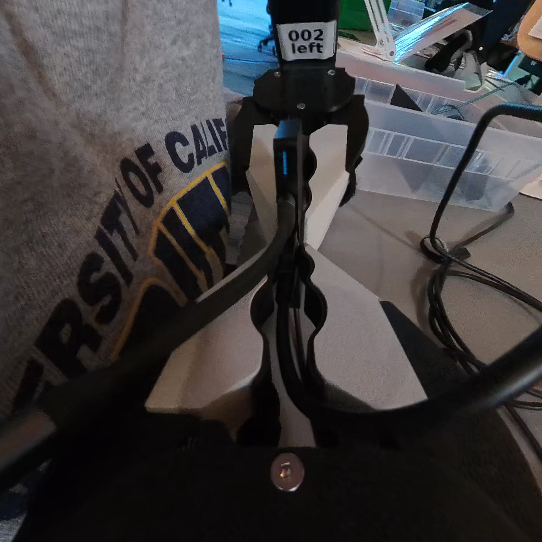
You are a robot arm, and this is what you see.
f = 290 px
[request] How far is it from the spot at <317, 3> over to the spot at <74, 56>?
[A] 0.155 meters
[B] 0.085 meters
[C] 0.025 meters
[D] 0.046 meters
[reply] A
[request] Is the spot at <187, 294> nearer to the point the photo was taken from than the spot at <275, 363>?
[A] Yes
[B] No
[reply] A
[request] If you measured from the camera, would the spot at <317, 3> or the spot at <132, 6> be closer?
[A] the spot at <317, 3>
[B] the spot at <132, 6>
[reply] B
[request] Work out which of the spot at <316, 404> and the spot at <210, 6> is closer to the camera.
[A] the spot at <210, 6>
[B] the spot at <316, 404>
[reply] B
